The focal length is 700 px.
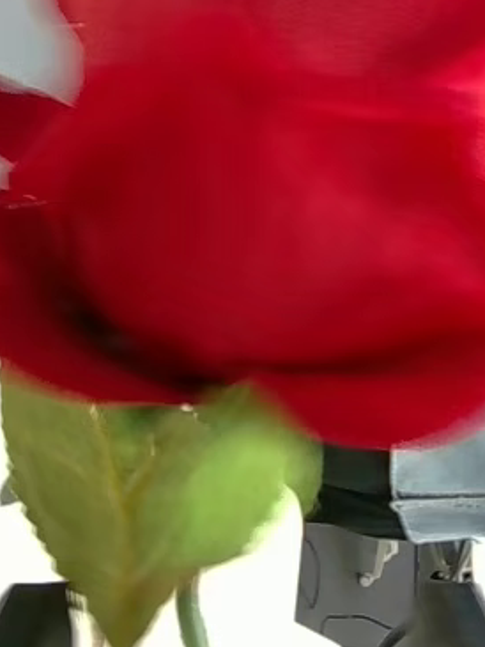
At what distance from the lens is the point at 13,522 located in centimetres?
50.8

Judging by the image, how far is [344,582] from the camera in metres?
3.601

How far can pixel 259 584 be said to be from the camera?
2.832 ft

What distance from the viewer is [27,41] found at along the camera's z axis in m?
1.667
